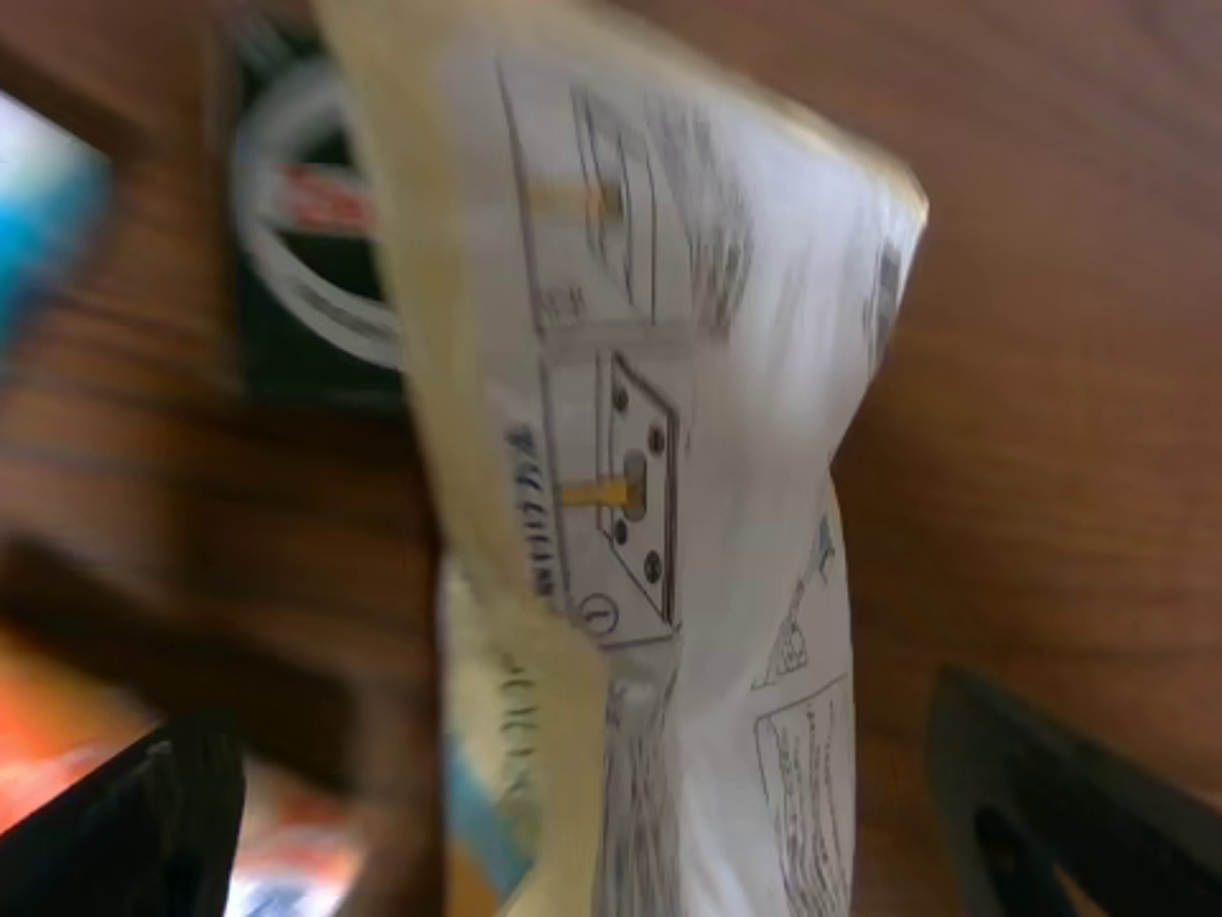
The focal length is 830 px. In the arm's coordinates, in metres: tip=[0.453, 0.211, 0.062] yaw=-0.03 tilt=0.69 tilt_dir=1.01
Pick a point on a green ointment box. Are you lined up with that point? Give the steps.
Green ointment box: pixel (316, 317)
Where the gripper would land, going straight down: (417, 689)
Gap right in the picture ≈ -0.025 m
Gap up in the picture ≈ 0.063 m
Picture right, in the arm's axes = (cos(yaw), sin(yaw)) = (cos(-0.03), sin(-0.03)) = (1.000, -0.030)
Picture up, in the arm's axes = (-sin(yaw), cos(yaw)) = (0.030, 1.000)
Move = gap right × picture right + gap up × picture up = -0.025 × (1.000, -0.030) + 0.063 × (0.030, 1.000) = (-0.023, 0.064) m
New position = tip + move = (0.453, 0.211) + (-0.023, 0.064) = (0.430, 0.275) m
Distance to move = √((-0.023)² + 0.064²) = 0.068 m
Lined up (within 0.02 m)? 0.068 ≥ 0.02, so no
